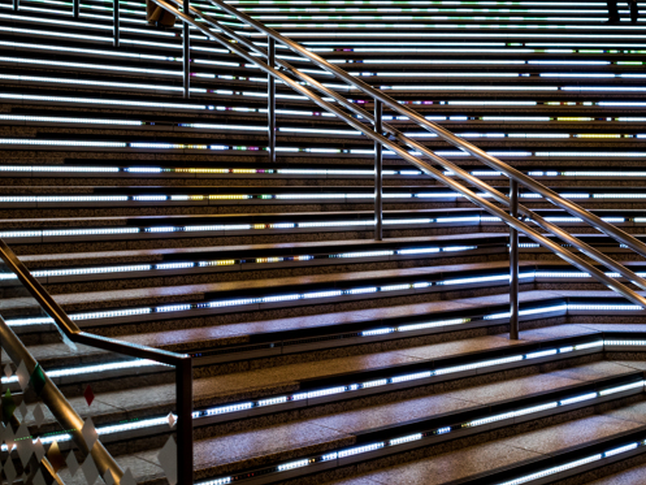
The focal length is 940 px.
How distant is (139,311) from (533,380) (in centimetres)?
218

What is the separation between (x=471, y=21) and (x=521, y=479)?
6994 millimetres

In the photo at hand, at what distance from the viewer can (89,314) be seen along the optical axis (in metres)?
4.72

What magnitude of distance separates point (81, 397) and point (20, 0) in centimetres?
758

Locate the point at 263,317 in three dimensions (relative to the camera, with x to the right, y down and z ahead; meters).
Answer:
(-0.33, 0.41, 5.23)

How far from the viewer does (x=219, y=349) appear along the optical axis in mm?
4689

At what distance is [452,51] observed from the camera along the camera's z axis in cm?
934

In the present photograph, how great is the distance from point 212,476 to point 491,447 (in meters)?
1.47

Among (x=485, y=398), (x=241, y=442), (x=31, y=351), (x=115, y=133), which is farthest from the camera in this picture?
(x=115, y=133)

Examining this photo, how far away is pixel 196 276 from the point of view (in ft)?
18.1

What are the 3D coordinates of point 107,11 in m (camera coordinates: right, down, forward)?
(-2.20, -2.36, 9.60)

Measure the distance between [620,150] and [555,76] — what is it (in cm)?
145

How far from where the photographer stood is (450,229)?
6910 mm

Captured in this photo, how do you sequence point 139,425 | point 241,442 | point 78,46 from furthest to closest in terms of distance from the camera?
point 78,46 > point 241,442 > point 139,425

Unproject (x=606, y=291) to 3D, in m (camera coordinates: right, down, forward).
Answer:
(2.00, 0.35, 6.53)

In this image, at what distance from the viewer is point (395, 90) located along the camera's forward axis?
28.0ft

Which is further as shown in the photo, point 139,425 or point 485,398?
point 485,398

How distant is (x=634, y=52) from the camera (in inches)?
373

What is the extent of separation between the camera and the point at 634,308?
20.7 feet

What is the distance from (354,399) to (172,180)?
2.43 m

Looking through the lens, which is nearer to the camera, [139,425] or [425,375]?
[139,425]

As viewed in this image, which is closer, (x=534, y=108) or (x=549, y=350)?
(x=549, y=350)

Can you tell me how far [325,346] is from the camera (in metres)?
5.04
